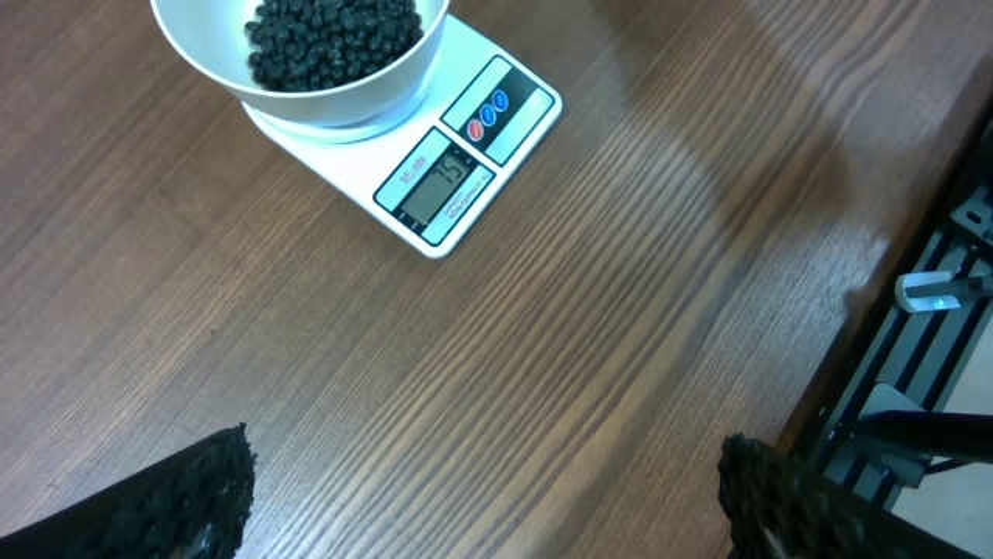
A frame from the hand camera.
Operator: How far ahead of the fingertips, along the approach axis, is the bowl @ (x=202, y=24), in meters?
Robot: 0.263m
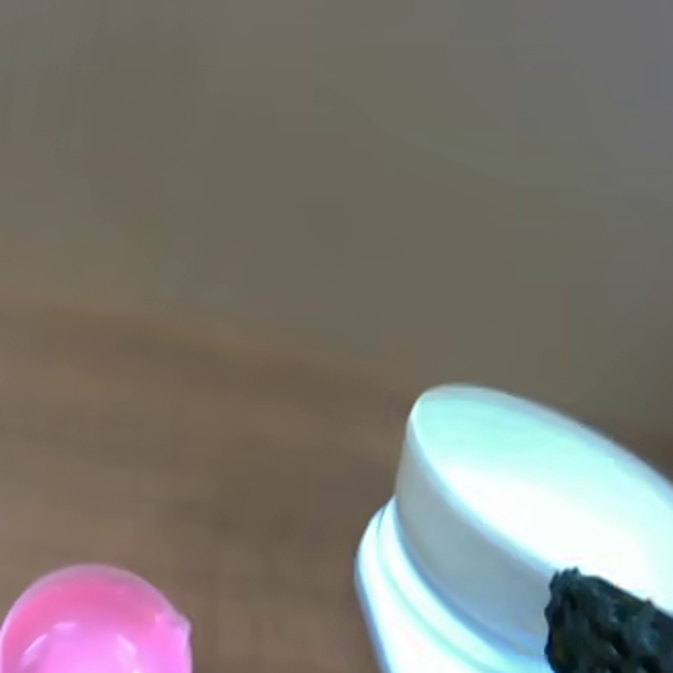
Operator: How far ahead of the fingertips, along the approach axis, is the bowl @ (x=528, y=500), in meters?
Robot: 0.261m
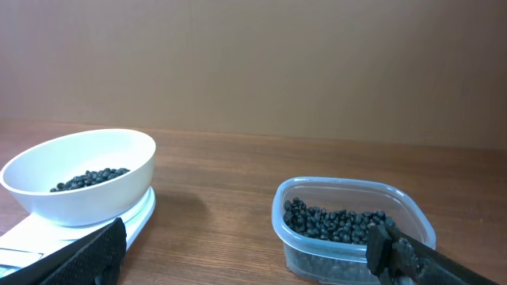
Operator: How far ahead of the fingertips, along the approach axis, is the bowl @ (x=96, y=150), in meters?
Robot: 0.279m
